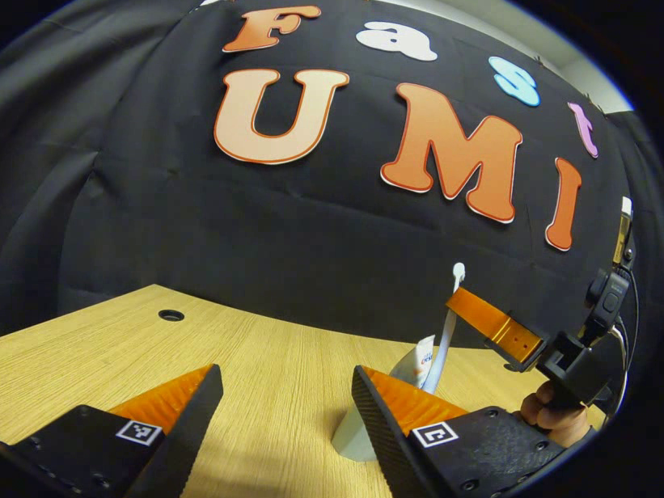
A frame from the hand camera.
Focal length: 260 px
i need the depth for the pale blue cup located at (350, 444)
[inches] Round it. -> 9
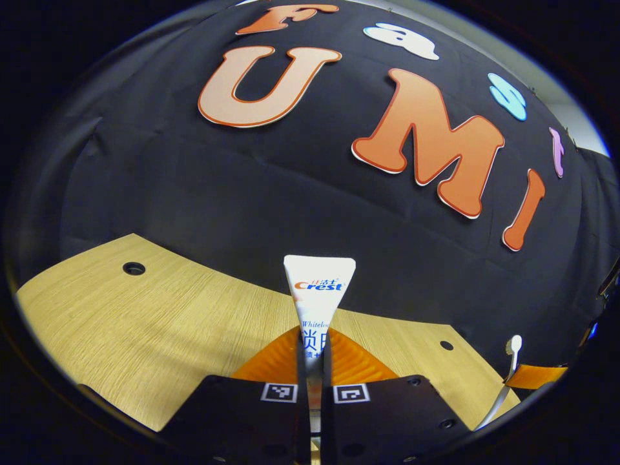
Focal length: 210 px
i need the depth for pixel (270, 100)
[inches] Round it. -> 15
